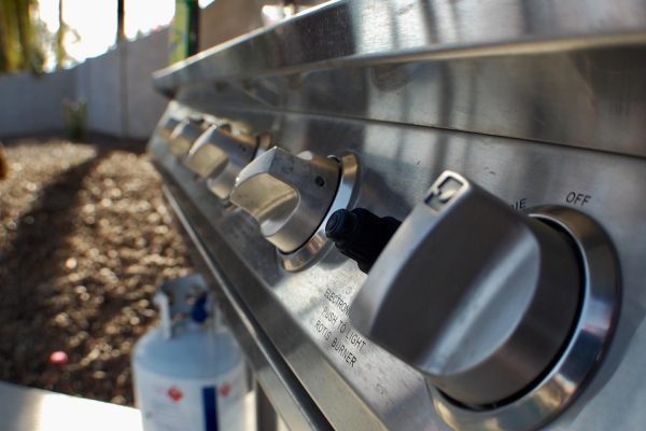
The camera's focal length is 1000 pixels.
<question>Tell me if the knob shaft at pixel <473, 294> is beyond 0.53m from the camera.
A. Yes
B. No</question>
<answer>B</answer>
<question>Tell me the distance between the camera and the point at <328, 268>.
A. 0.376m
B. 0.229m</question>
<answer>B</answer>
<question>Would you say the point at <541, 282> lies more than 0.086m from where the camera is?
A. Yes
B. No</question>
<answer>A</answer>
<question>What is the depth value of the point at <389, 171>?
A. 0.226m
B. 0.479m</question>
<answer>A</answer>
